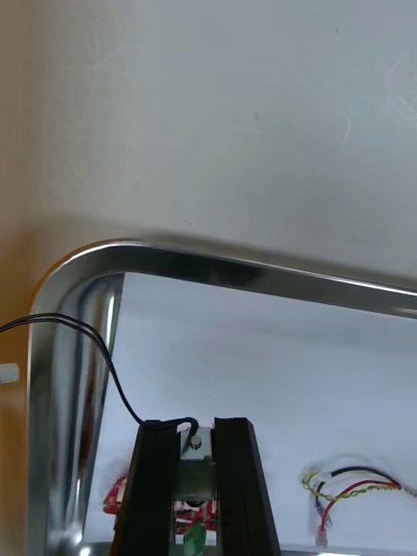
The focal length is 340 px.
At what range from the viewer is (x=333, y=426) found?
19.9 cm

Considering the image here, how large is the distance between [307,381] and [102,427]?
114 millimetres

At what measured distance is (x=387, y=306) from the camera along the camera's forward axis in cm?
13.2

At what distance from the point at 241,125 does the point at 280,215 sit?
4.0cm

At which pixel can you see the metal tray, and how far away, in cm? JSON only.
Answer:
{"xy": [261, 274], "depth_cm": 12.2}

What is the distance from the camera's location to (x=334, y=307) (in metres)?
0.164

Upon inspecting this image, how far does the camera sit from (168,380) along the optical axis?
0.574 ft

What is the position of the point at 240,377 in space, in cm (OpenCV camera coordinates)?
(2.1, 5.6, 17.8)

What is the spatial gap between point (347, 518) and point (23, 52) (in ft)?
1.066

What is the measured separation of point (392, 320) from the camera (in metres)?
0.170

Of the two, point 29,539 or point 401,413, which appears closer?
point 29,539

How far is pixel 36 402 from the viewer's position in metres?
0.139

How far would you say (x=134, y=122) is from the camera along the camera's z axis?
128 mm

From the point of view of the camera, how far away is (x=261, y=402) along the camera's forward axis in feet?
0.613

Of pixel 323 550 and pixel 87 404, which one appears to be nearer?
pixel 87 404

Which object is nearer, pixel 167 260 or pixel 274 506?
pixel 167 260

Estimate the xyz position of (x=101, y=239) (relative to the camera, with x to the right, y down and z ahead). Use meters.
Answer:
(-0.042, -0.013, 0.145)

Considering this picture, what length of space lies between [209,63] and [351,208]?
0.269 ft

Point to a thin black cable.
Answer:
[110,362]
